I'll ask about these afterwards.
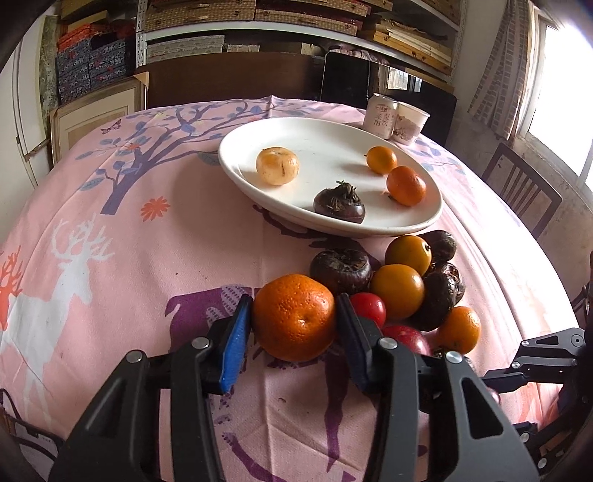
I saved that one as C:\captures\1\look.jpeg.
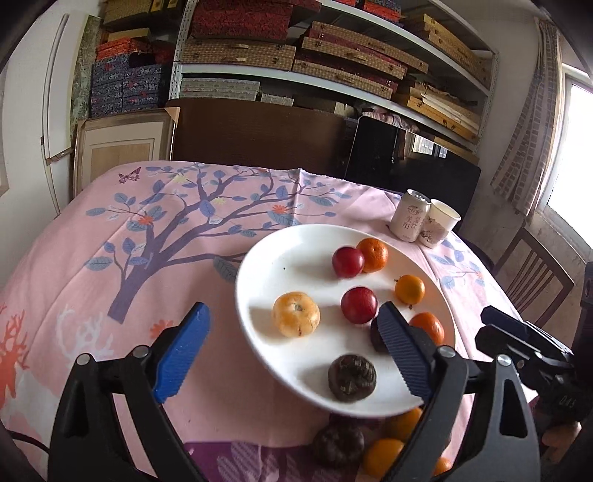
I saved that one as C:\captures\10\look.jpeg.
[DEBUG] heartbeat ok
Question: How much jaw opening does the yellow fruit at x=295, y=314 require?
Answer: around 4.2 centimetres

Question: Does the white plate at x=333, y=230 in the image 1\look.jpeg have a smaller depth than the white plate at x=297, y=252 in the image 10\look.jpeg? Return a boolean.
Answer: true

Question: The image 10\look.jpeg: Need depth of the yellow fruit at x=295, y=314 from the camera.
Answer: around 18.6 centimetres

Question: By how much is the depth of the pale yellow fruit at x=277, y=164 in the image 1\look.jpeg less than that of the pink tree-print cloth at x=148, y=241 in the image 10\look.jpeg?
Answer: 6.9 centimetres

